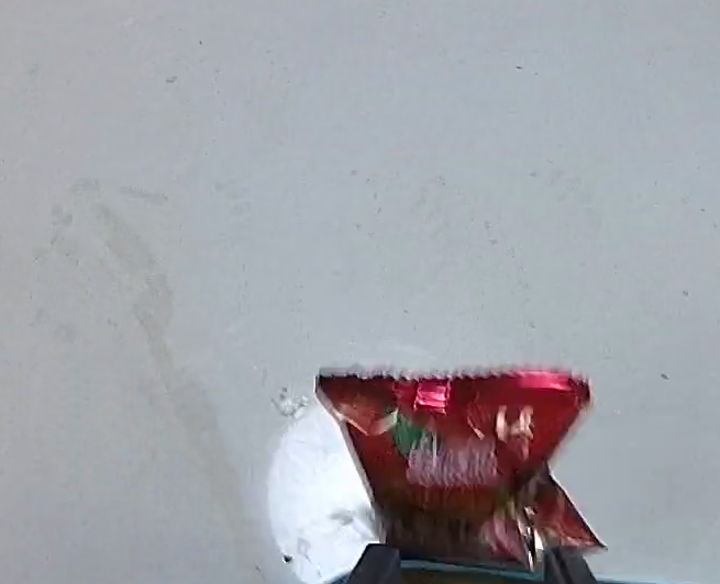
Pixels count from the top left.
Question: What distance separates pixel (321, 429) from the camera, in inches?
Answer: 10.2 in

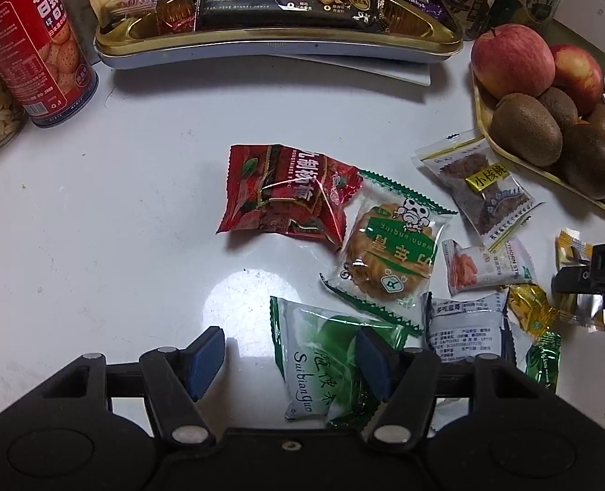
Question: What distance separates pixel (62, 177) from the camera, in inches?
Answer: 8.2 in

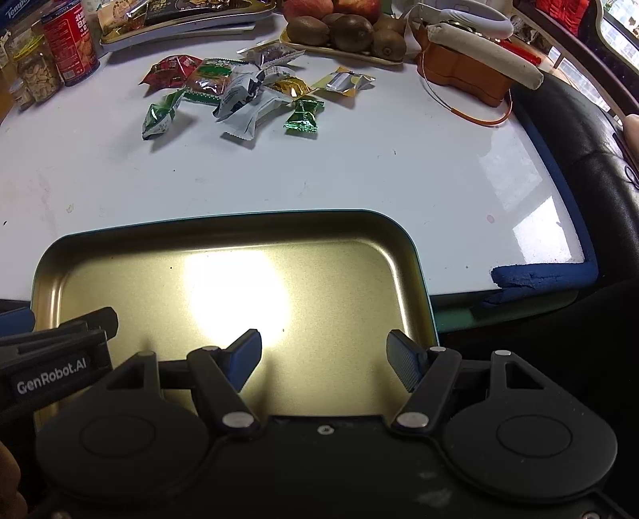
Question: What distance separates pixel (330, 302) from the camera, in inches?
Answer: 8.6 in

